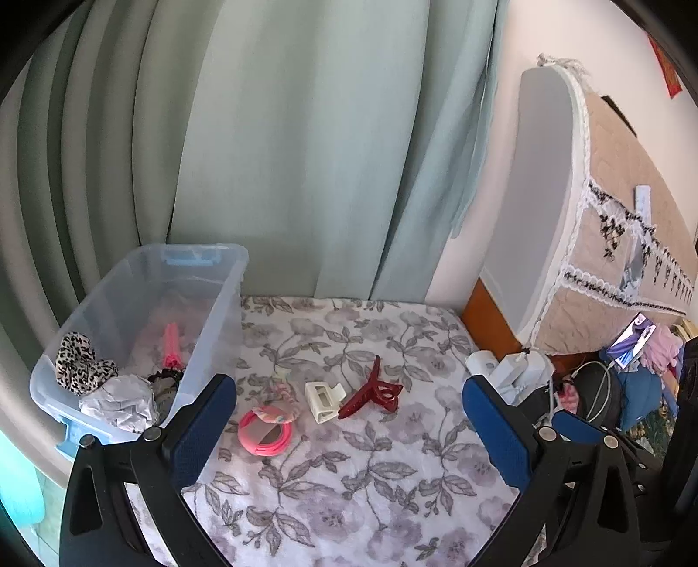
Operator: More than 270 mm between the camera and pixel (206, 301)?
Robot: yes
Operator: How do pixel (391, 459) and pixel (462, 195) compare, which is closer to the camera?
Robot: pixel (391, 459)
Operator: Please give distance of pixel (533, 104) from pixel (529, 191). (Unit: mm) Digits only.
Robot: 168
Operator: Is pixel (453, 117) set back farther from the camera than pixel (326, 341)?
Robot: no
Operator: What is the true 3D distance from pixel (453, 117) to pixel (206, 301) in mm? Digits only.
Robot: 484
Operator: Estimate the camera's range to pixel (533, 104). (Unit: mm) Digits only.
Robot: 285
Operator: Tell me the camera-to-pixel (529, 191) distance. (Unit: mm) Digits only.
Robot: 348
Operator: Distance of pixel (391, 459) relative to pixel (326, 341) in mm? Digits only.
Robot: 227
